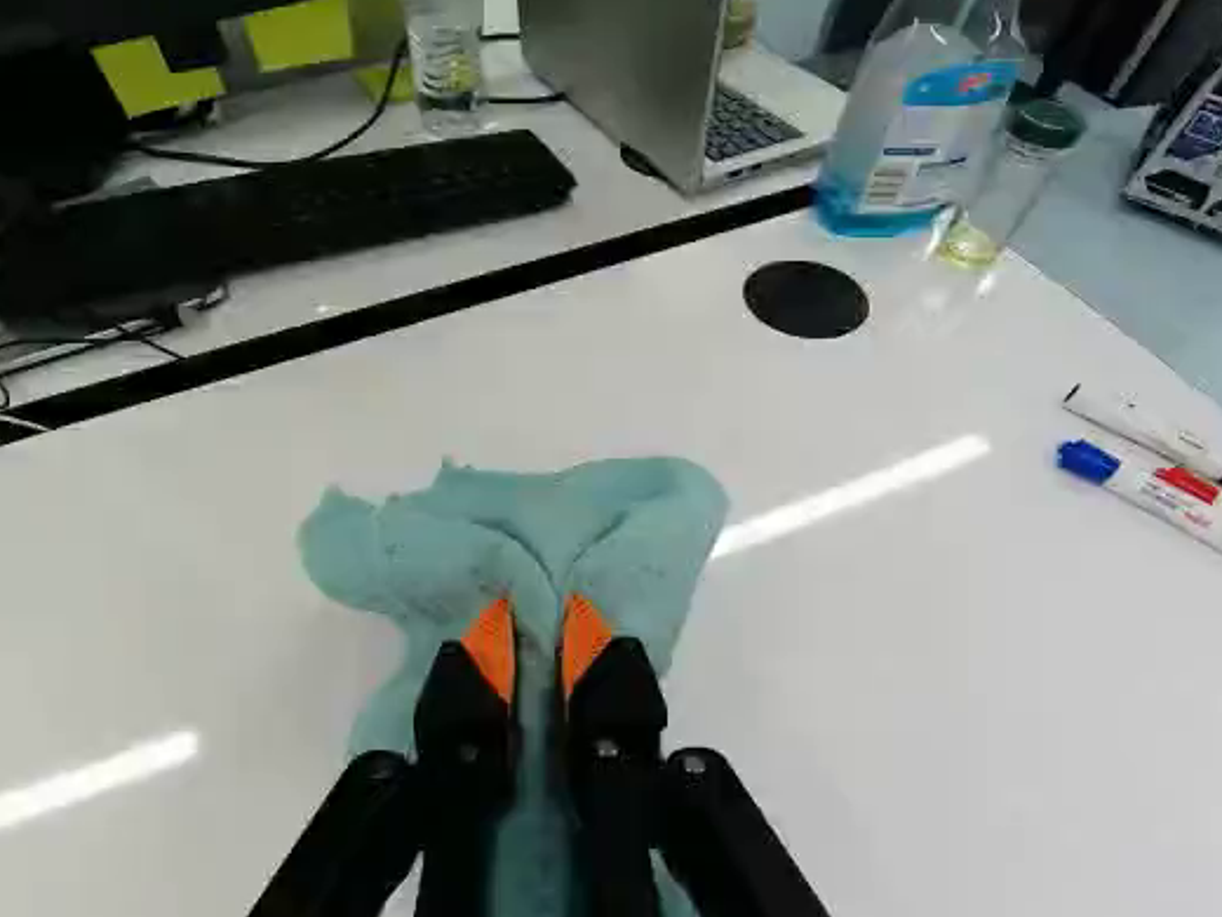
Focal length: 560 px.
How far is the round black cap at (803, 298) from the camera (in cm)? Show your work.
Physical span ≈ 9.4 cm
Edges: (743, 292), (871, 306)
Span in pixels = sqrt((871 - 743)^2 + (306 - 292)^2) = 129 px
Depth = focal length * physical span / span in pixels = 560 * 9.4 / 129 = 40.8 cm
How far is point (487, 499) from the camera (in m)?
0.192
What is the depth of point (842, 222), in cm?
45.2
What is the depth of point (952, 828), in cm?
24.0
